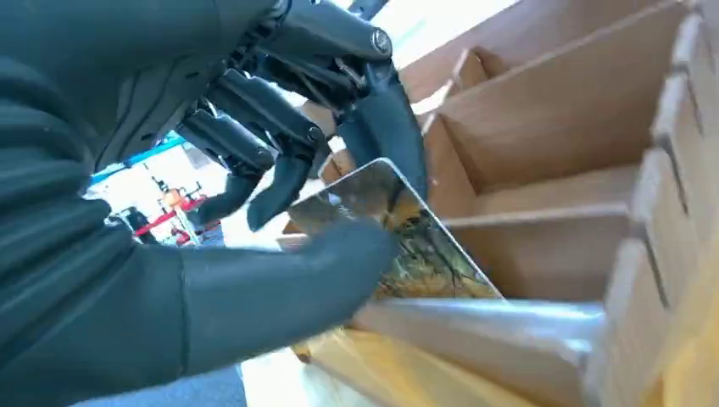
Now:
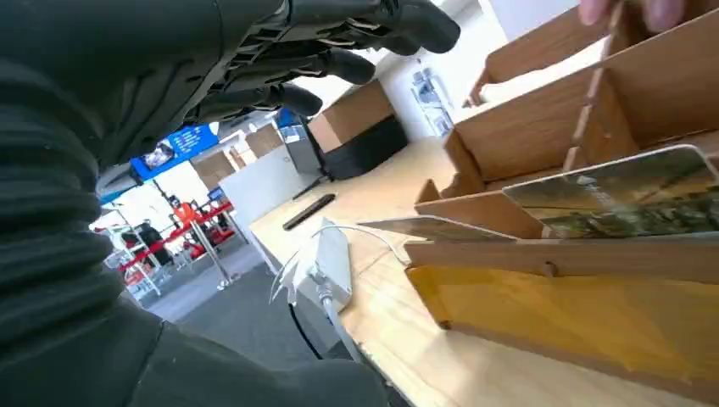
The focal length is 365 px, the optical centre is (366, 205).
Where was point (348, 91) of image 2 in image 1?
hidden
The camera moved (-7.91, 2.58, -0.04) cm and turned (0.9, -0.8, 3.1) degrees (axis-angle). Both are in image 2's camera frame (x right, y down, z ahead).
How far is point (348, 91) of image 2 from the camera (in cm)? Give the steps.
Same point in image 1: hidden, so can't triangulate
Depth ≈ 100.9 cm
